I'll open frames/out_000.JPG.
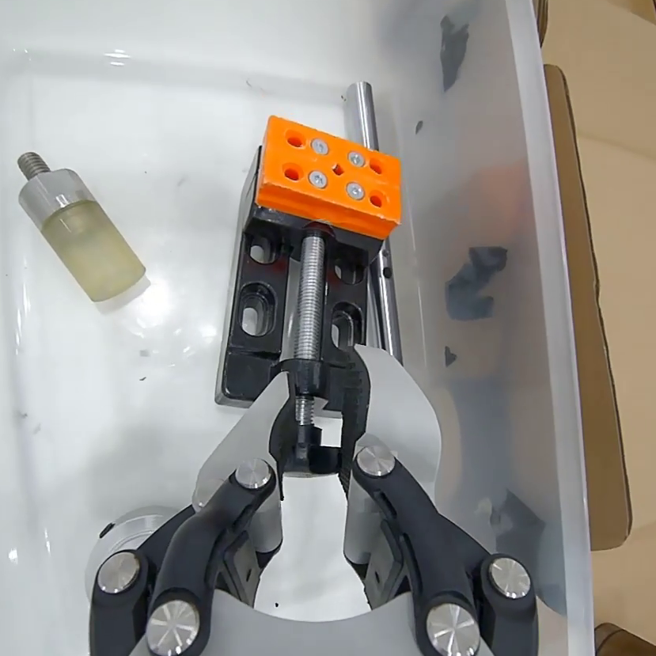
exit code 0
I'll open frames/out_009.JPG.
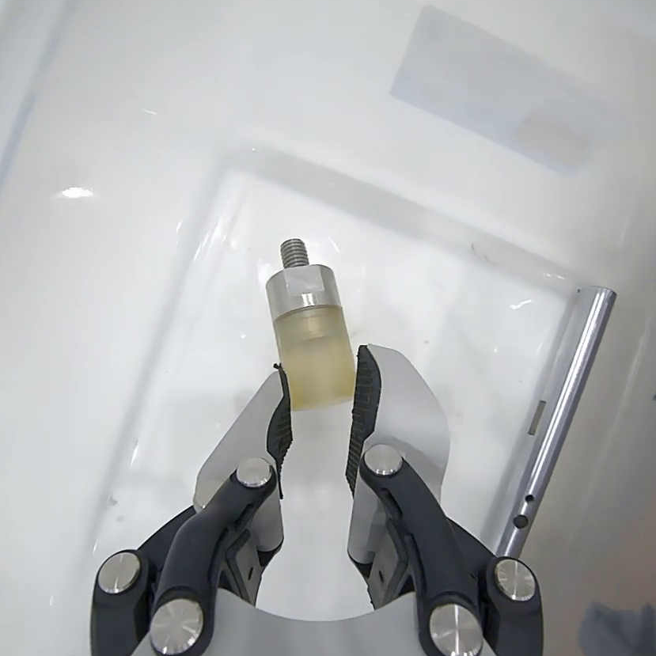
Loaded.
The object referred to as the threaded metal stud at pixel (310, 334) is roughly 0.057 meters long.
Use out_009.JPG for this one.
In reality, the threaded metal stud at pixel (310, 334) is 0.023 meters wide.
